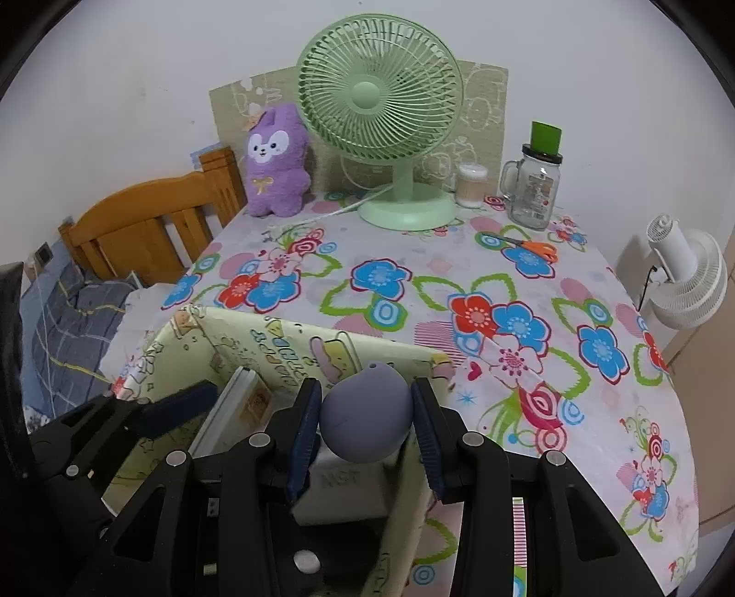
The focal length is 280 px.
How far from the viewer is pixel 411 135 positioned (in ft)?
0.952

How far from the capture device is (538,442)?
7.39 inches

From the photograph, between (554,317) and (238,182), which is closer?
(554,317)

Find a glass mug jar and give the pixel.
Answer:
(533, 188)

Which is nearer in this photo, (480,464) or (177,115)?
(480,464)

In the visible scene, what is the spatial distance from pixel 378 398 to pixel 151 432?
118 millimetres

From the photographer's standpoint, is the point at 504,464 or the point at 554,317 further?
the point at 554,317

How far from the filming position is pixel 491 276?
0.336m

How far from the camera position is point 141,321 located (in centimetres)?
42.1

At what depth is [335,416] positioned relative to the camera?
0.358 ft

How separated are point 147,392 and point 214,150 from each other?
543 millimetres

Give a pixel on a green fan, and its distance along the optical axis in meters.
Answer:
[381,101], 0.256 meters

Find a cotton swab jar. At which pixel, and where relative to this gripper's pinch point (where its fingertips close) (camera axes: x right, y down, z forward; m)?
[470, 183], offset (0.190, -0.273, 0.318)

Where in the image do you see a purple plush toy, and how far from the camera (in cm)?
[275,160], 43.1 cm

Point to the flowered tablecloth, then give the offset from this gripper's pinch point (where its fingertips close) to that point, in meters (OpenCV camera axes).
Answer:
[505,321], offset (0.152, -0.029, 0.153)

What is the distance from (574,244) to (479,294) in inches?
10.46

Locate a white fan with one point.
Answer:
(689,275)

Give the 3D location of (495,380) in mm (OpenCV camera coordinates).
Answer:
(120, 61, 234)

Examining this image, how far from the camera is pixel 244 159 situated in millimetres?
519

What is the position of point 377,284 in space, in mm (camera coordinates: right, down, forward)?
(15, -36, 339)

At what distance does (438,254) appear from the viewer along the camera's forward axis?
1.227ft

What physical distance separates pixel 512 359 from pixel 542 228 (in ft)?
1.012

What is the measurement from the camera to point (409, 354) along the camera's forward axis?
150 mm
